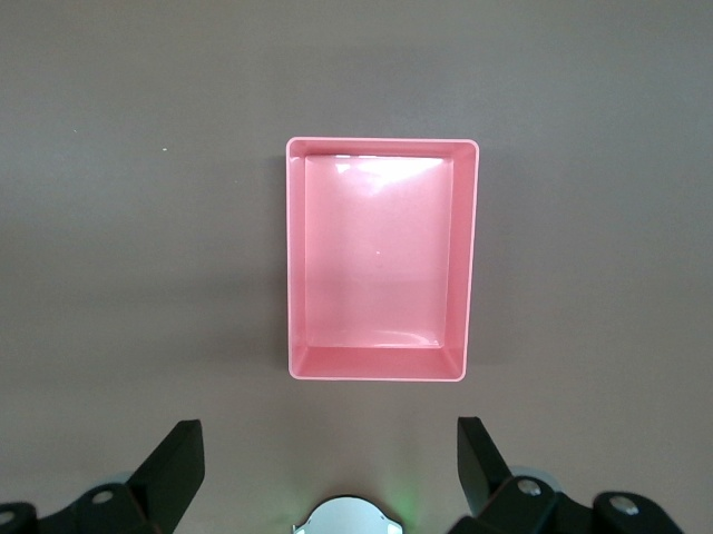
Query: What is the separation between the fingertips and the pink bin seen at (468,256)?
Result: 43.8 centimeters
